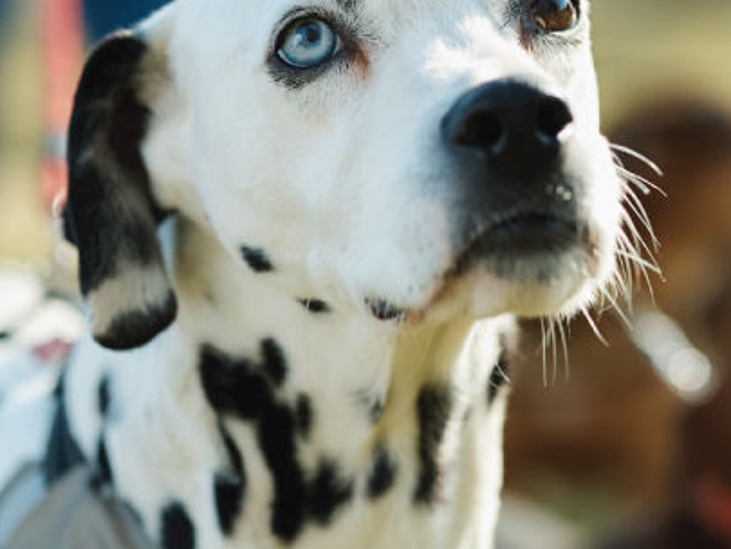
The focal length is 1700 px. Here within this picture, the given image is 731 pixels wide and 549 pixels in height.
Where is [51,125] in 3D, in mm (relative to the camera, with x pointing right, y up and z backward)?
(-499, 237, -2700)

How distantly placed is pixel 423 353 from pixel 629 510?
392 cm

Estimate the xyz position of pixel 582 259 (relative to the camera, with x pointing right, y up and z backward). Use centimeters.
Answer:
(22, 2, -172)

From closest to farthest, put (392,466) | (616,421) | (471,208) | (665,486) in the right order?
1. (471,208)
2. (392,466)
3. (665,486)
4. (616,421)

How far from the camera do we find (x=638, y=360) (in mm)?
5239

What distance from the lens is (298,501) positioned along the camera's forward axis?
6.42 ft

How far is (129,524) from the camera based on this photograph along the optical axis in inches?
78.9

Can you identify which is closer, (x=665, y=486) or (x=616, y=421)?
(x=665, y=486)

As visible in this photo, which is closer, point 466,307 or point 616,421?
point 466,307

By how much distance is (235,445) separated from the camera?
1952 mm

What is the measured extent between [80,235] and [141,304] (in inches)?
4.5

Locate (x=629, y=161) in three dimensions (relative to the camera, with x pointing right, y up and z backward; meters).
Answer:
(0.72, 0.31, -4.68)

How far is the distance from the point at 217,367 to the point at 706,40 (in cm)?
1746

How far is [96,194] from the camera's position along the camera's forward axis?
194cm

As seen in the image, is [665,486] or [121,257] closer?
[121,257]

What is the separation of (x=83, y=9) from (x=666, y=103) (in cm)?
208

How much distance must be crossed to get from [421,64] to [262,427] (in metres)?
0.47

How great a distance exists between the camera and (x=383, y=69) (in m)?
1.78

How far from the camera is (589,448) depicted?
17.5ft

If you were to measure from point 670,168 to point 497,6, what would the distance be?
320 centimetres

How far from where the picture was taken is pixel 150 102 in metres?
2.01

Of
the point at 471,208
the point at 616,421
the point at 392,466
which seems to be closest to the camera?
the point at 471,208

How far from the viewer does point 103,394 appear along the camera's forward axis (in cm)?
207
